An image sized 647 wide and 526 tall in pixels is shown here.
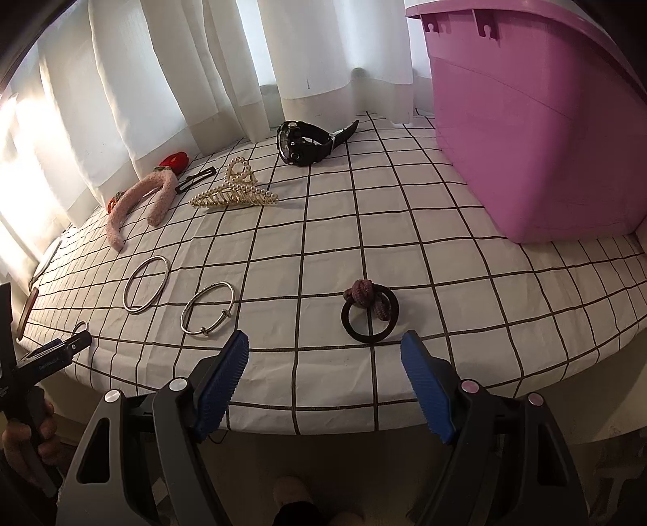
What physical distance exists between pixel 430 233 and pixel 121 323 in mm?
304

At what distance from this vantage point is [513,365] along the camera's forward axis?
11.5 centimetres

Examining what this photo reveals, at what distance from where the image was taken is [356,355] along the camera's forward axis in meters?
0.142

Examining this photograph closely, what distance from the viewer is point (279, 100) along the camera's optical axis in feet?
1.142

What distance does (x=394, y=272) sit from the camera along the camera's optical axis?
171 mm

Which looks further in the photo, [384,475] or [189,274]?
[384,475]

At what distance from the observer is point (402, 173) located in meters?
0.239

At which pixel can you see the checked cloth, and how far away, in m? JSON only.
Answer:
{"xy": [445, 259], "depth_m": 0.170}

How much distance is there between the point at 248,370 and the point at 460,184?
9.93 inches

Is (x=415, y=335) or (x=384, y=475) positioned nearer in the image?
(x=415, y=335)

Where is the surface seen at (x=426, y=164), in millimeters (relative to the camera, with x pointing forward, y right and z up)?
(243, 113, 123)

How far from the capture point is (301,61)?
0.229 meters

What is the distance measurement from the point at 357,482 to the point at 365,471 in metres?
0.046

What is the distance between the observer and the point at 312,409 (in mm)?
127

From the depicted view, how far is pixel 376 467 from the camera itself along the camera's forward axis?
0.607 meters

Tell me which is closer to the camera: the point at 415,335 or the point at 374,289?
the point at 415,335

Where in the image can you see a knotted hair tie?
[370,309]

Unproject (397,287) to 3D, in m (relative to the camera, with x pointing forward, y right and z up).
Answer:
(0.164, 0.049, -0.008)

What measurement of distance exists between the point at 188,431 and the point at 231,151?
409 millimetres
